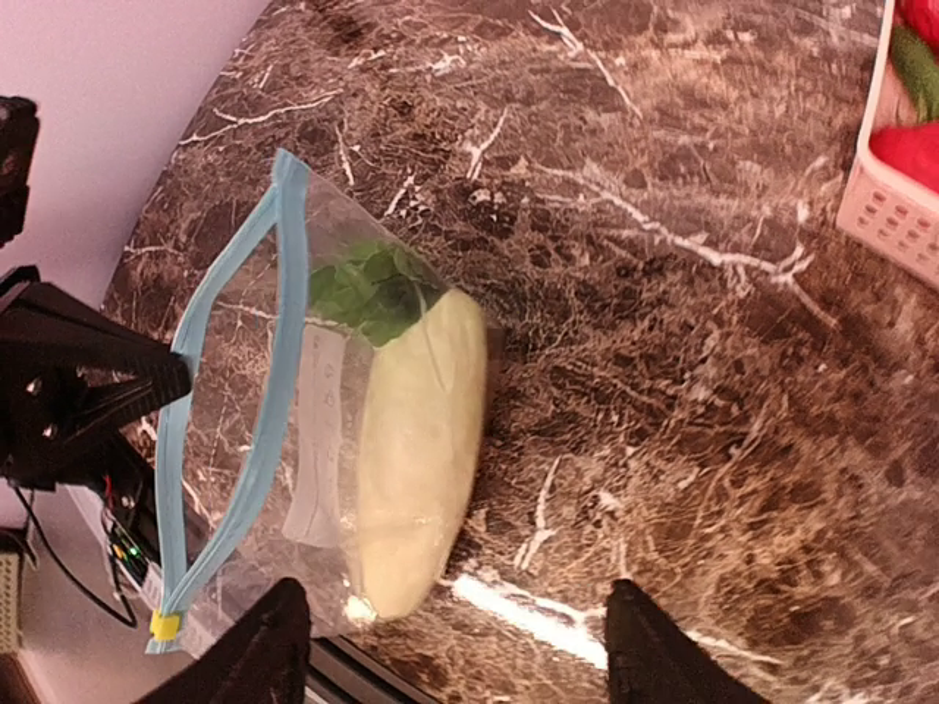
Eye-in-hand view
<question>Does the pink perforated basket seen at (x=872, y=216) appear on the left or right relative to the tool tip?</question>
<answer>Easy: right.</answer>
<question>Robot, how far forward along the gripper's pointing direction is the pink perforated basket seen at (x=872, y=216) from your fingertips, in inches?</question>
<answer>About 6.3 in along the axis.</answer>
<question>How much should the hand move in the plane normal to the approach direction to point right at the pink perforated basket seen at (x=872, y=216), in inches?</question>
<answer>Shift 9.2 in to the right and 2.6 in up.</answer>
